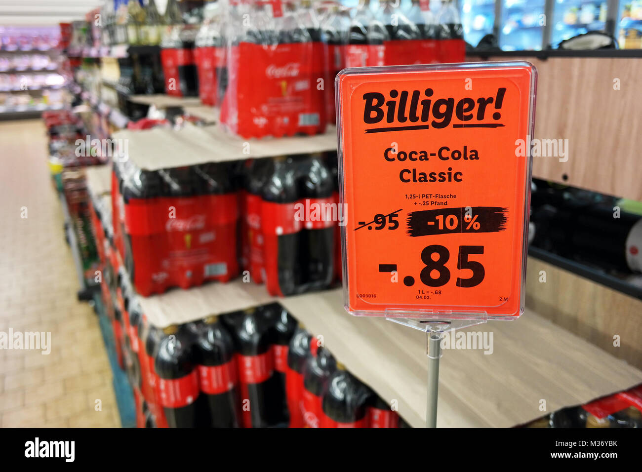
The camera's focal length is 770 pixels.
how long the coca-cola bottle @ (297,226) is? about 31 cm
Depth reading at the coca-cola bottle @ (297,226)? about 176 cm
